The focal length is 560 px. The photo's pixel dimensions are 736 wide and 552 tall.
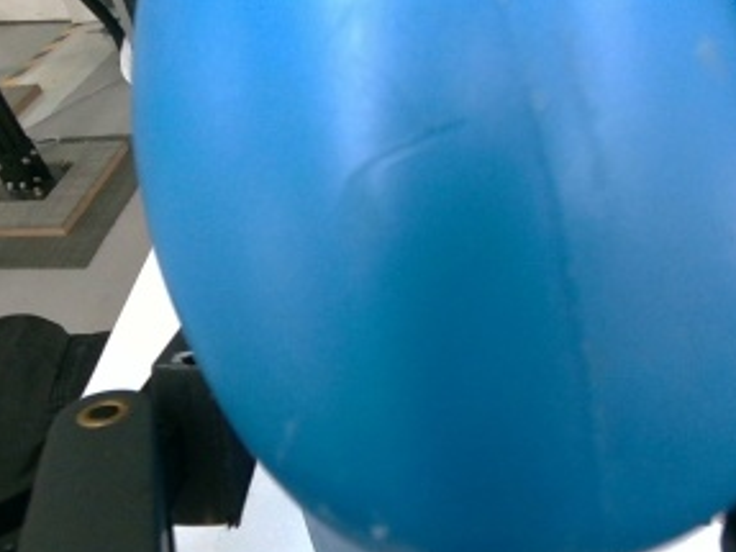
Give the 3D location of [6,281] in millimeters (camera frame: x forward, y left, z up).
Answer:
(1313, 860, -12)

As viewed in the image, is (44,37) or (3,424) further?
(44,37)

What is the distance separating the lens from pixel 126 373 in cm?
22.6

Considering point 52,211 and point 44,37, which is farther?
point 44,37

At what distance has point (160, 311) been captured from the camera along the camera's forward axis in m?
0.250

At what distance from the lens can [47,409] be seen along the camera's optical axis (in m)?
0.316

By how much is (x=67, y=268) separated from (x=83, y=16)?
6.177 ft

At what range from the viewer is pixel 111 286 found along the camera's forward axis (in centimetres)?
126.7

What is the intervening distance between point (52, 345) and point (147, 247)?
1.060 m

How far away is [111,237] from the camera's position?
1.394 m

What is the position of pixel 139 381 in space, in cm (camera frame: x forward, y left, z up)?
(22.3, 9.2, -4.2)

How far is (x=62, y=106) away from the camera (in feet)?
6.323

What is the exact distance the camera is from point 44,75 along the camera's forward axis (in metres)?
2.141

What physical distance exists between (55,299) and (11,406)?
1.064 m

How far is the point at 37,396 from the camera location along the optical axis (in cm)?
32.2

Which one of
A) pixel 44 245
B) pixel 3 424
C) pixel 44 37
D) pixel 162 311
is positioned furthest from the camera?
pixel 44 37

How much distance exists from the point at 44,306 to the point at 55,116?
3.101ft
